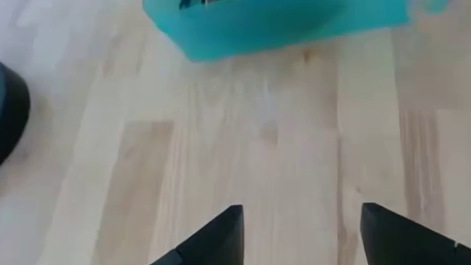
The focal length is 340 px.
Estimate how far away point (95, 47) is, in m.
0.34
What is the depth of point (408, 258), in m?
0.08
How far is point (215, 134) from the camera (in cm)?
28.0
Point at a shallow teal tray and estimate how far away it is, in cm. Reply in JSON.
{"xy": [277, 13], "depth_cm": 26.5}
